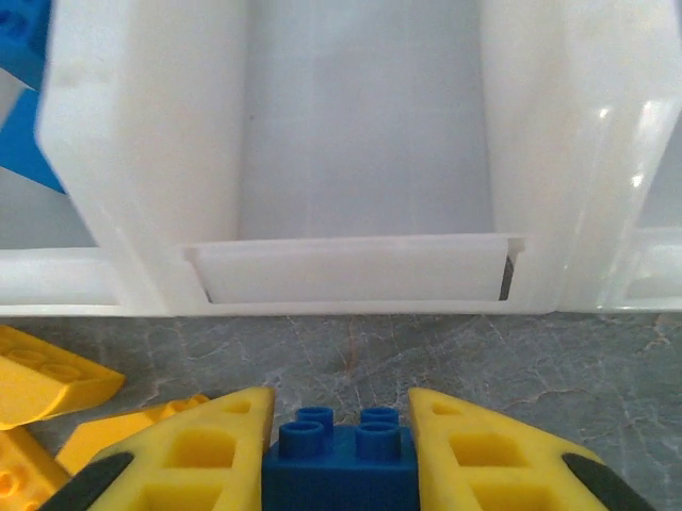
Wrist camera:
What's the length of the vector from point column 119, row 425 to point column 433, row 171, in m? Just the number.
0.140
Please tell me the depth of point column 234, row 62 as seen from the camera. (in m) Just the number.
0.171
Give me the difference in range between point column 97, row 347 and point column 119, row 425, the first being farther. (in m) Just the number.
0.039
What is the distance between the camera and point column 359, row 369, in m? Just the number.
0.154
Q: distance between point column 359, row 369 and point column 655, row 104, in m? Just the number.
0.117
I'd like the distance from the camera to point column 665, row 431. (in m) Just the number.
0.136
